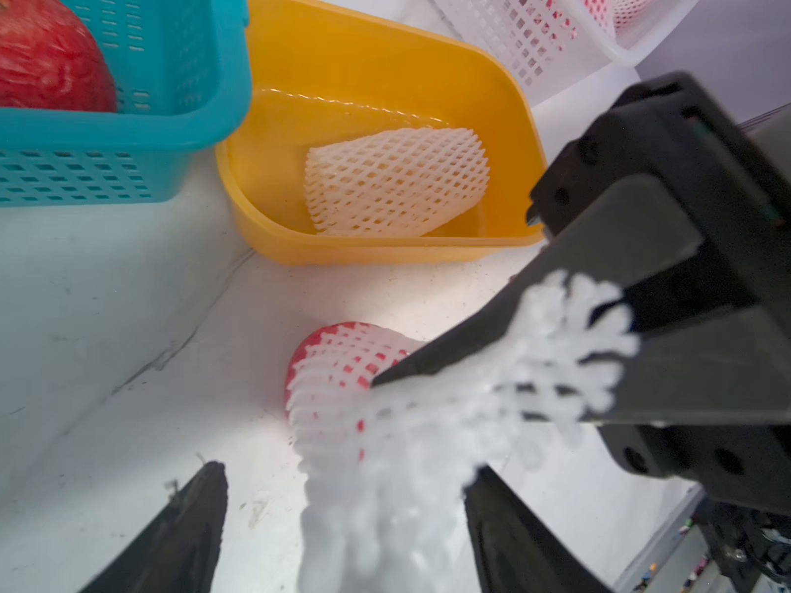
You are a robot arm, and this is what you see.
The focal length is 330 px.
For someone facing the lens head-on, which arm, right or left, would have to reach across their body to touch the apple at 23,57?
Left.

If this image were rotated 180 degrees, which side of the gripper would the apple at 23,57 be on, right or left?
Right.

